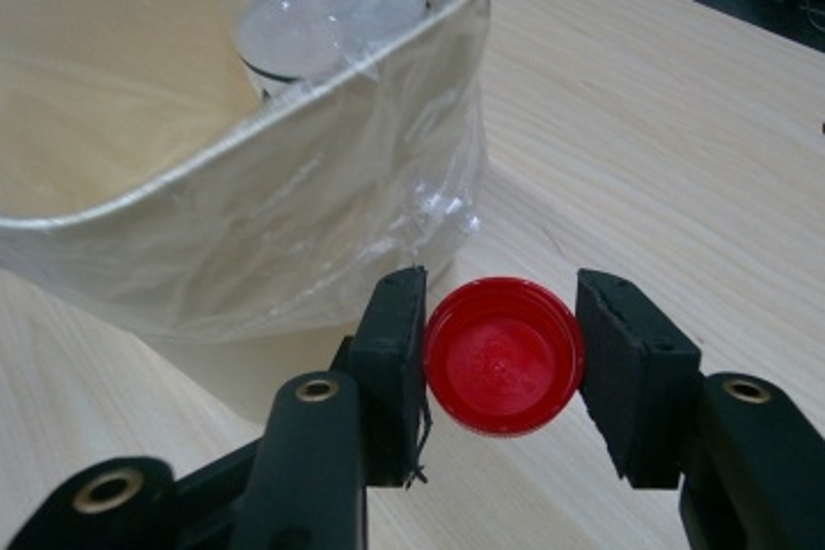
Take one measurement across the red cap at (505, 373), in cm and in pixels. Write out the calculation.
Actual span: about 2.8 cm
Opposite edges: (505, 278), (505, 434)
Apparent span = 434 - 278 = 156 px
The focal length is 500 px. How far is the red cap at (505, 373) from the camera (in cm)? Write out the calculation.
Depth = focal length * actual span / apparent span = 500 * 2.8 / 156 = 9.0 cm
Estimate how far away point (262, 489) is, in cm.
5.2
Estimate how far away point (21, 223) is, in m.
0.10
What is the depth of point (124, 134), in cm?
23.5
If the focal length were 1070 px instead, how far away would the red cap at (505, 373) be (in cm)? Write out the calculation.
Depth = focal length * actual span / apparent span = 1070 * 2.8 / 156 = 19.2 cm
